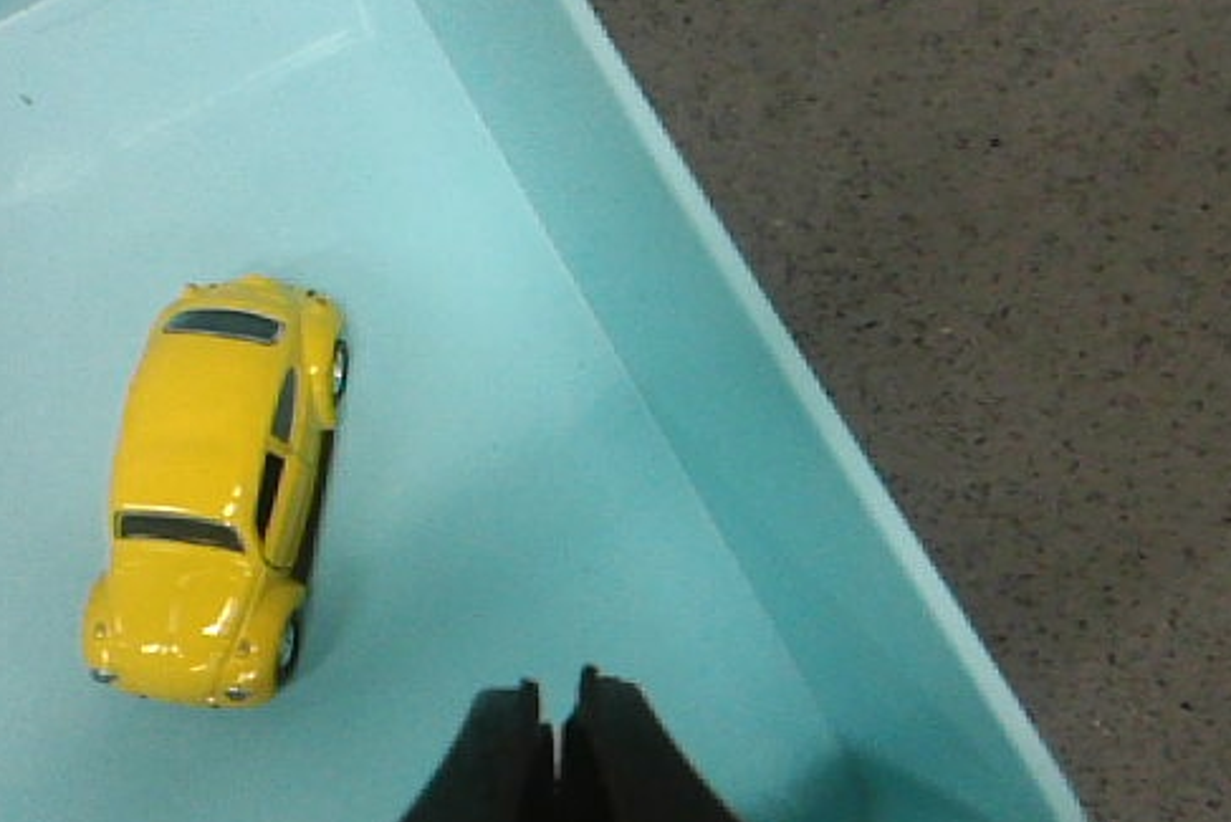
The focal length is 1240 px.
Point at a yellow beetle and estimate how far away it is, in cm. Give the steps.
Pixel: (190, 618)
Opposite edges: (178, 702), (254, 276)
Size in the image = √((254 - 178)² + (702 - 276)²) = 433 px
Physical size ≈ 10.2 cm
Distance from the camera = focal length · physical size / size in the image = 1240 · 10.2 / 433 = 29.2 cm
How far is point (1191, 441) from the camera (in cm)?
30.8
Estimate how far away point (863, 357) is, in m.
0.32
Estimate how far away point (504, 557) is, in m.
0.30
